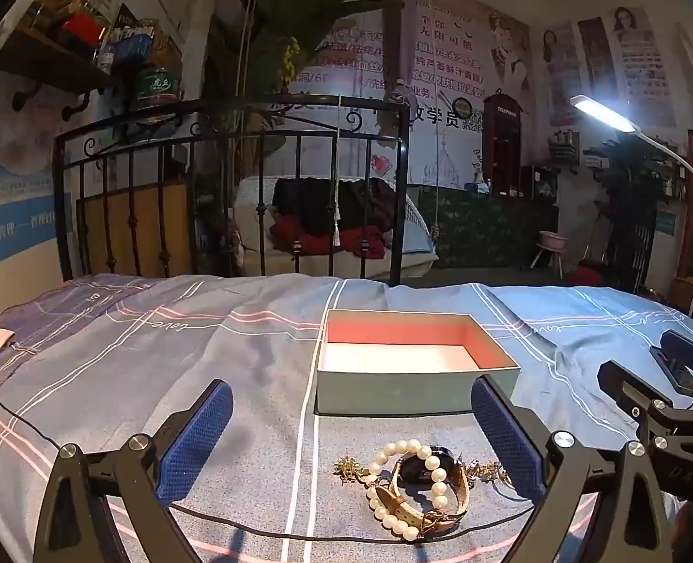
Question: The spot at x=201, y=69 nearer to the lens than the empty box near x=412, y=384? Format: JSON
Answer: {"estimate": false}

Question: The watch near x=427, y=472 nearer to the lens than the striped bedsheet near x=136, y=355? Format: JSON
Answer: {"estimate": true}

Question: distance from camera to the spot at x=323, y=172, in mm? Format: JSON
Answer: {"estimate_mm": 2464}

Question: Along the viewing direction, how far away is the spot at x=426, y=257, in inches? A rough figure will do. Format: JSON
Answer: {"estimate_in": 62}

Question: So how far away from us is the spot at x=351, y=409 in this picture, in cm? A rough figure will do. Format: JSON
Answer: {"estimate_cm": 25}

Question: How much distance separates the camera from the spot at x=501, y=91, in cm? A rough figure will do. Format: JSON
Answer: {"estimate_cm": 259}

